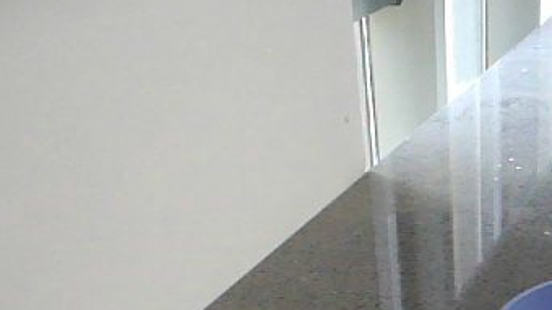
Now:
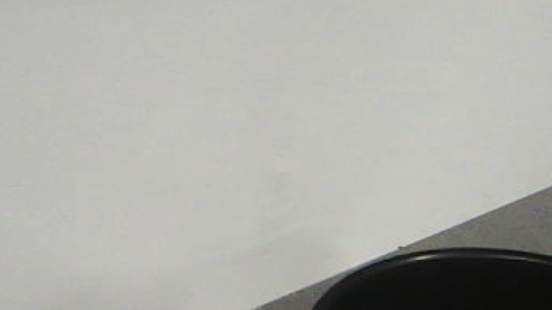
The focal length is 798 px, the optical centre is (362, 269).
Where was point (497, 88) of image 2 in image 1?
[211, 134]
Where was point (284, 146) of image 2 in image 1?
out of view
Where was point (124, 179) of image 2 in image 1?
out of view
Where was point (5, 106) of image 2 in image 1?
out of view
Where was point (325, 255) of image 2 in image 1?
out of view
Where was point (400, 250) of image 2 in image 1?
out of view
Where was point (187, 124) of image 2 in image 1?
out of view
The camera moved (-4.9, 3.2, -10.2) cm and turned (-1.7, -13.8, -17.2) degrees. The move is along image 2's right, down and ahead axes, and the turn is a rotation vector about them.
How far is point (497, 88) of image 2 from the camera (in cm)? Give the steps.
Match in image 1: (211, 134)
Lens distortion: small
Corrected for the turn = (211, 134) rotated by (1.7, 13.8, 17.2) degrees = (452, 101)
Shift in x = 452 - 497 = -45 px
Pixels from centre = 452 - 362 = 90 px
Depth = (focal length × move right - pixels from centre × move ahead) / shift = (798 × (-4.9) - 90 × (-10.2)) / (-45) = (-3910.2 - (-918)) / (-45) = -2992.2 / (-45) = 66.5 cm
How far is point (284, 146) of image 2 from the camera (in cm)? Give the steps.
Match in image 1: out of view, so can't triangulate
Depth by eye ≈ 51.7 cm
